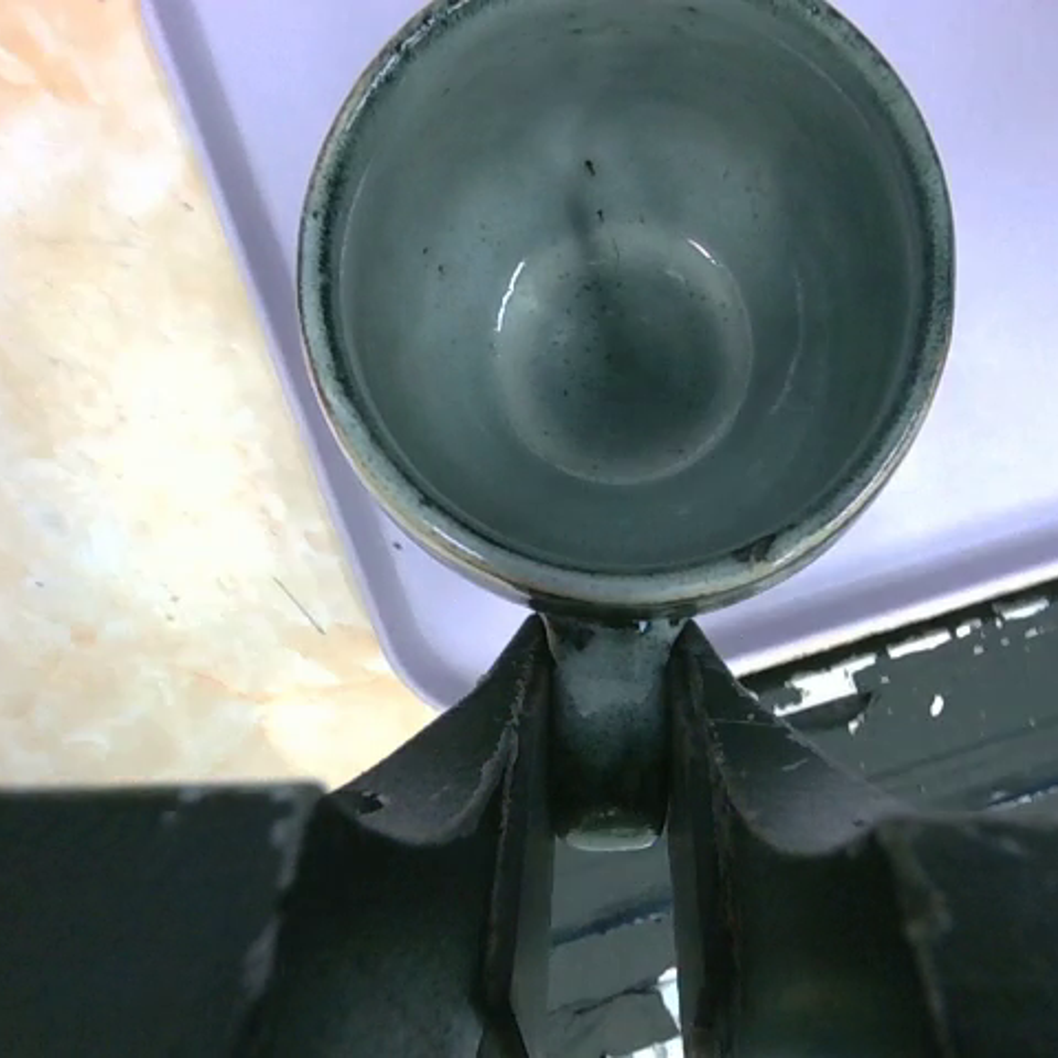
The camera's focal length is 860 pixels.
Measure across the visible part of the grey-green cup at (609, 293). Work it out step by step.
True size ≈ 8.1 cm
Edges: (388, 512), (865, 41)
Apparent size = √((865 − 388)² + (512 − 41)²) = 670 px
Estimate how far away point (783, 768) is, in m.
0.084
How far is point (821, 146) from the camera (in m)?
0.113
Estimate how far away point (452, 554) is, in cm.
10.1
